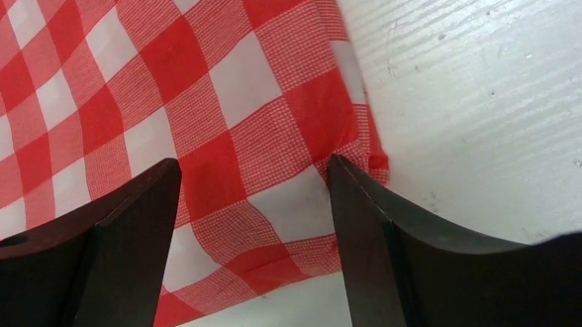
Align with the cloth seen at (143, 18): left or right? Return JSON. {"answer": "left"}
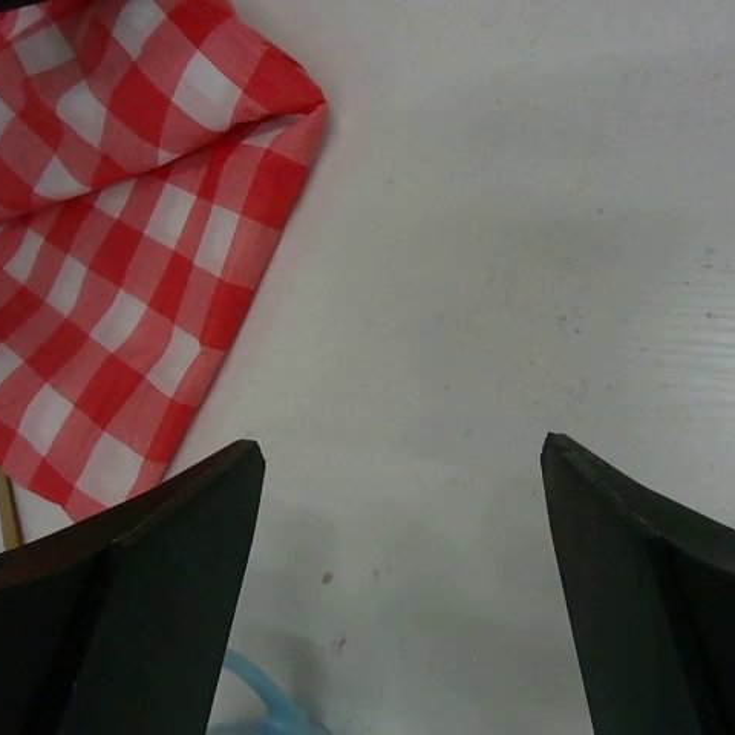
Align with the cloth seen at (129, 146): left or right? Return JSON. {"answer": "left"}
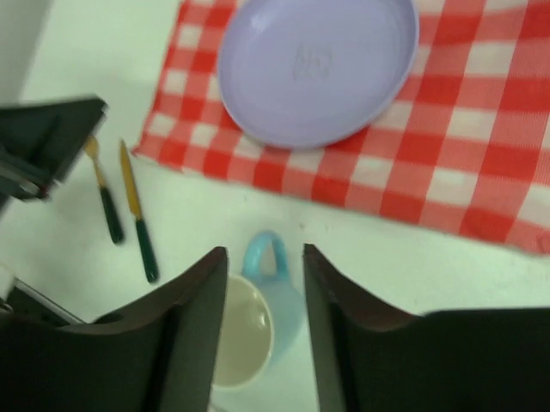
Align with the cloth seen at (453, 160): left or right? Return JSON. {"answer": "right"}
